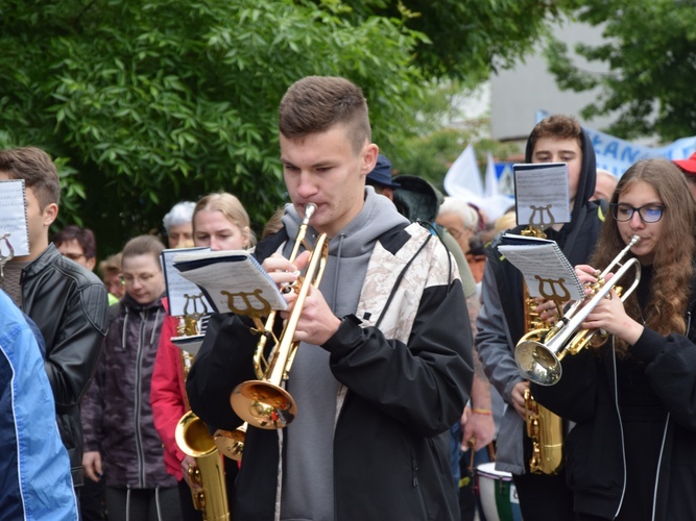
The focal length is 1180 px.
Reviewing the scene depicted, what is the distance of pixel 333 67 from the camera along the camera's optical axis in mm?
8102

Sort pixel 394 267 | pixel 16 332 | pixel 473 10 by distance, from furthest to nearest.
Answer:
pixel 473 10, pixel 394 267, pixel 16 332

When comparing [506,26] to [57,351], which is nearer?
[57,351]

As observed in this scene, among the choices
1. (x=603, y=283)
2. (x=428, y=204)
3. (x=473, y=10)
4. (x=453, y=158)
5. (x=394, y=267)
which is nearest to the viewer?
(x=394, y=267)

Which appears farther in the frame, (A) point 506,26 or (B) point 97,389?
(A) point 506,26

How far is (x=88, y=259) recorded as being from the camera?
786cm

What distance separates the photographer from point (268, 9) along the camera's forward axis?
7.81 metres

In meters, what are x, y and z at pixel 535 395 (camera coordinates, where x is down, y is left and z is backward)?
(0.55, -0.76, -4.78)

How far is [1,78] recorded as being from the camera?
26.0 ft

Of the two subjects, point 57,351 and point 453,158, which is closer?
point 57,351

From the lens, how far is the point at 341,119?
143 inches

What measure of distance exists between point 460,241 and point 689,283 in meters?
4.73

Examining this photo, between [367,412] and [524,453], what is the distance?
197 cm

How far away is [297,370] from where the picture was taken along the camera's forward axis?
11.9 feet

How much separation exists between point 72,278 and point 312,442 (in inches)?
87.5

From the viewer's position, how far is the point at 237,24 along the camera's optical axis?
7.89 metres

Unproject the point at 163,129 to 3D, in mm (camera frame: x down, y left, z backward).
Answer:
(-873, 1231, -7848)

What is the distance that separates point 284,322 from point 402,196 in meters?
3.66

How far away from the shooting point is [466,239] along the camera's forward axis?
9.36 m

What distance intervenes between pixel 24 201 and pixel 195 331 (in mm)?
1082

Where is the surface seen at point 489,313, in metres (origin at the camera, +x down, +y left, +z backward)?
(0.25, -0.69, -5.69)

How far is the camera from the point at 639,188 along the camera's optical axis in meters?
4.71

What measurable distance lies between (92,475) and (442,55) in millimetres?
6436
